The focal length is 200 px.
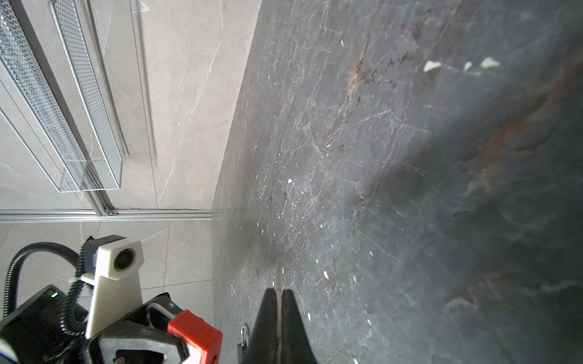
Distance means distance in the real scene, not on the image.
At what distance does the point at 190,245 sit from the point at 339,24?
952mm

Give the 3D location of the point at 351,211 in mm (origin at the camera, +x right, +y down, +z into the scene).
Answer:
(54, 20, 151)

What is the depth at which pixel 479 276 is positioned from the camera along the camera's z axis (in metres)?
0.085

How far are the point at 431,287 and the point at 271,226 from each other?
0.207 meters

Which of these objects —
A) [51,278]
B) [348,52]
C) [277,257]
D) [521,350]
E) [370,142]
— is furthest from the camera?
[51,278]

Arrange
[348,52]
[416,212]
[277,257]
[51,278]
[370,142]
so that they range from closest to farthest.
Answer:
[416,212] < [370,142] < [348,52] < [277,257] < [51,278]

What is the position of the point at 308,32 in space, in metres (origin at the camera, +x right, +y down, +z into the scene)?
(0.032, -0.151, 0.220)

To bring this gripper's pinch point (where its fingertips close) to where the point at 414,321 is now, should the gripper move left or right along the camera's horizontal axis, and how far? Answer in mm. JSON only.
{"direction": "right", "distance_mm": 73}

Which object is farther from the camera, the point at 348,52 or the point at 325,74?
the point at 325,74

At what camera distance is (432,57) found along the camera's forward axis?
0.106 meters

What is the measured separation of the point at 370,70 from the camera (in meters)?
0.142

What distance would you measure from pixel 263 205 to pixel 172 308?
6.40 inches

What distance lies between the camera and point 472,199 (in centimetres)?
8.8

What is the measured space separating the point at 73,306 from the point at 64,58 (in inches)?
18.89

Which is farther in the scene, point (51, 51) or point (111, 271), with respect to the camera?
point (51, 51)

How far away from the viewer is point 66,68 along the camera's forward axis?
1.431ft

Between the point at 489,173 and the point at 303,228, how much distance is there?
149mm

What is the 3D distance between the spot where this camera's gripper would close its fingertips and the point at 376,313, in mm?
75

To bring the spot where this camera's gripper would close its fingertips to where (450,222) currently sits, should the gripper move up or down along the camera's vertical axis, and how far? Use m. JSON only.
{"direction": "up", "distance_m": 0.033}

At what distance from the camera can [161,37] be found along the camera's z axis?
1.396 ft

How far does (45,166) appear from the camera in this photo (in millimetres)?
555

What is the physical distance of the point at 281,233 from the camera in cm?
25.7

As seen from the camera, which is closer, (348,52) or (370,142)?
(370,142)

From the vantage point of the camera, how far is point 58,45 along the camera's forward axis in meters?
0.402

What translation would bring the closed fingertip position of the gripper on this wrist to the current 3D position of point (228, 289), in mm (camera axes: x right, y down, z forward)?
(-128, 206, 428)

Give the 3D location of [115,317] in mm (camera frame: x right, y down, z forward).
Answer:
(-164, 127, 204)

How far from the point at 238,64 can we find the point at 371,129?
45.3 centimetres
